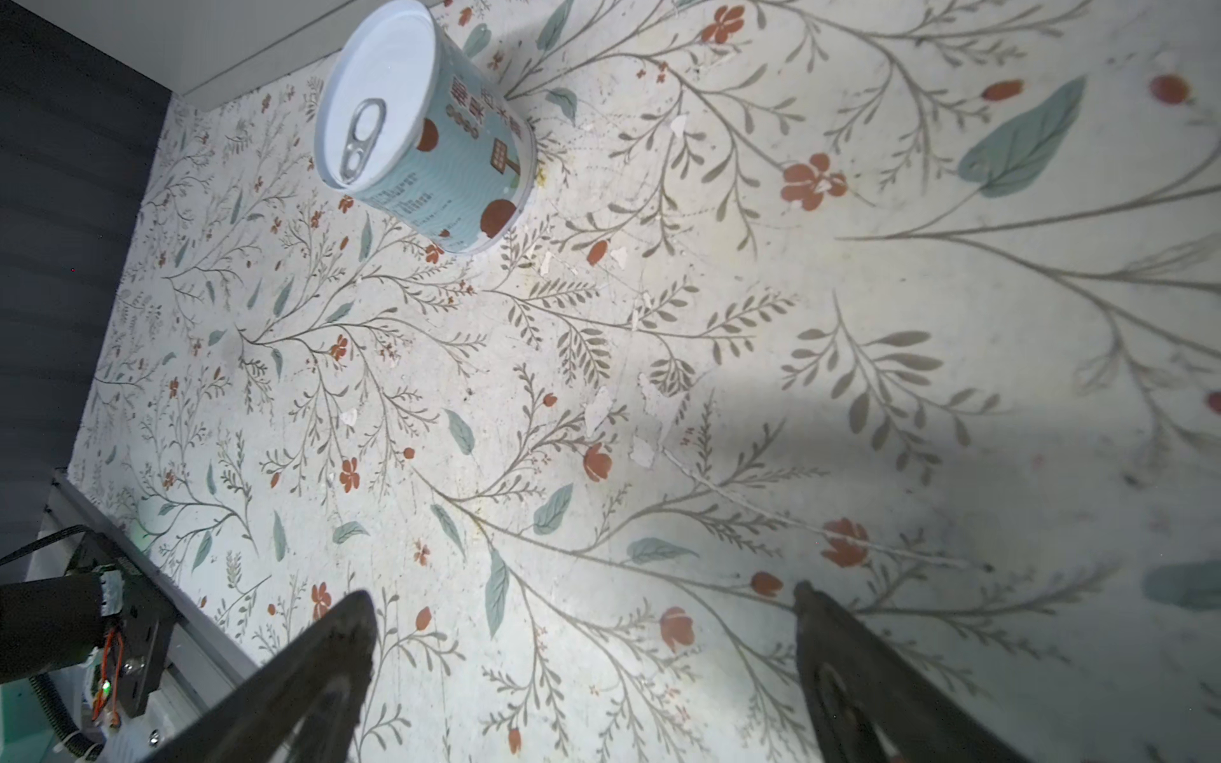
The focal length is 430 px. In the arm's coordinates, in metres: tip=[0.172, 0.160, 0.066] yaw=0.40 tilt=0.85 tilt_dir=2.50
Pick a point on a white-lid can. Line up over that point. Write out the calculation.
White-lid can: at (421, 141)
Where the gripper would land: (668, 571)
Gap right in the image ~ -0.066 m
Gap up in the image ~ 0.140 m
Image right, in the arm's axes = (cos(yaw), sin(yaw)) = (cos(0.40), sin(0.40)) = (0.921, 0.389)
Image up, in the arm's axes = (-sin(yaw), cos(yaw)) = (-0.389, 0.921)
Move = gap right * image right + gap up * image up = -0.066 * (0.921, 0.389) + 0.140 * (-0.389, 0.921) = (-0.115, 0.103) m
New position = tip + move = (0.172, 0.160) + (-0.115, 0.103) = (0.057, 0.263) m
Length of the move = sqrt((-0.115)**2 + 0.103**2) = 0.154 m
Already lined up (within 0.02 m)? 0.154 >= 0.02, so no
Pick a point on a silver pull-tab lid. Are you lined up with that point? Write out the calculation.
Silver pull-tab lid: at (358, 147)
Where the gripper would land: (668, 571)
Gap right in the image ~ -0.100 m
Gap up in the image ~ 0.150 m
Image right, in the arm's axes = (cos(yaw), sin(yaw)) = (cos(0.40), sin(0.40)) = (0.921, 0.389)
Image up, in the arm's axes = (-sin(yaw), cos(yaw)) = (-0.389, 0.921)
Move = gap right * image right + gap up * image up = -0.100 * (0.921, 0.389) + 0.150 * (-0.389, 0.921) = (-0.150, 0.099) m
New position = tip + move = (0.172, 0.160) + (-0.150, 0.099) = (0.022, 0.259) m
Length of the move = sqrt((-0.150)**2 + 0.099**2) = 0.180 m
Lined up (within 0.02 m)? 0.180 >= 0.02, so no
